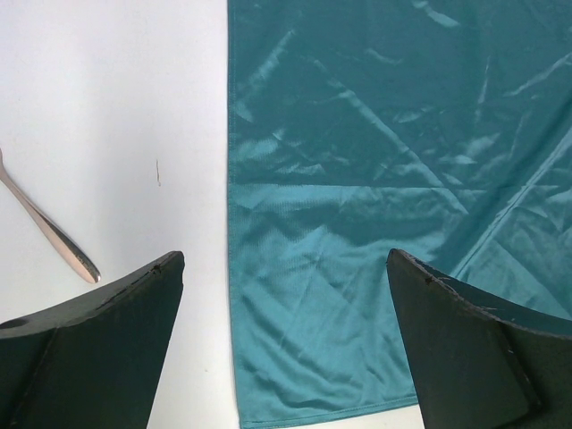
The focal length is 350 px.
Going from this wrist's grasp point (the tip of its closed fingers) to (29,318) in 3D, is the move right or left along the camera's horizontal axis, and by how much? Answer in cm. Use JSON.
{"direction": "left", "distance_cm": 5.8}

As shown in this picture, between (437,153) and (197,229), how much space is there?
280 mm

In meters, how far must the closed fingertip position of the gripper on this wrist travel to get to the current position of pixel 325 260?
0.216

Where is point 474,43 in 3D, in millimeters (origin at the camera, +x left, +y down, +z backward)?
(-229, -215, -427)

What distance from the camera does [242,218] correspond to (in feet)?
1.137

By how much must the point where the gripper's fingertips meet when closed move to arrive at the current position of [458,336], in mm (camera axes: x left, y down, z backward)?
(-45, 13, 61)

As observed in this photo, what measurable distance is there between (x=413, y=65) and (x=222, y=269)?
0.317 meters

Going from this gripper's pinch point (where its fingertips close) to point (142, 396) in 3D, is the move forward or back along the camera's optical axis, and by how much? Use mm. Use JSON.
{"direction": "back", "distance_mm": 42}

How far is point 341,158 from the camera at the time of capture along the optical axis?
375mm

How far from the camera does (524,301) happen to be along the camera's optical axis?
15.99 inches

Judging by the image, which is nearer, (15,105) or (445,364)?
(445,364)

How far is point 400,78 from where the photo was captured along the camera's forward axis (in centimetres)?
40.1

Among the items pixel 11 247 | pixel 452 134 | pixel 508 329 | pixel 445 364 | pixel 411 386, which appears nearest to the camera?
pixel 508 329

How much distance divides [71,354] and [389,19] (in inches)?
17.83

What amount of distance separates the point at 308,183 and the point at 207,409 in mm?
239

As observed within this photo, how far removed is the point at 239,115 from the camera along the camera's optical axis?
355 mm

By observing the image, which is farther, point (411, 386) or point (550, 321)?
point (411, 386)

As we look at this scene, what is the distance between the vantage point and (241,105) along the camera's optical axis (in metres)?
0.357

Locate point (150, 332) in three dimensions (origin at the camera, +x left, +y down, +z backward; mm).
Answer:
(45, 38, -114)

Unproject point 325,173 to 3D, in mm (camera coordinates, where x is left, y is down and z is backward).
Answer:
(-39, -46, -370)

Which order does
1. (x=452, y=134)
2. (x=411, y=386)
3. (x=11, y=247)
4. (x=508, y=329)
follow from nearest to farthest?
(x=508, y=329)
(x=11, y=247)
(x=411, y=386)
(x=452, y=134)

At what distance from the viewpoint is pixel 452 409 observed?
9.3 centimetres

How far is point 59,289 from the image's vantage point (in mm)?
306

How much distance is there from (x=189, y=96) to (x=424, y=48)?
0.281 meters

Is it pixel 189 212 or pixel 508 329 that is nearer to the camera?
pixel 508 329

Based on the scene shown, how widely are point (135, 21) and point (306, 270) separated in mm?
301

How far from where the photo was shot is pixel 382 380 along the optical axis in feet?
1.184
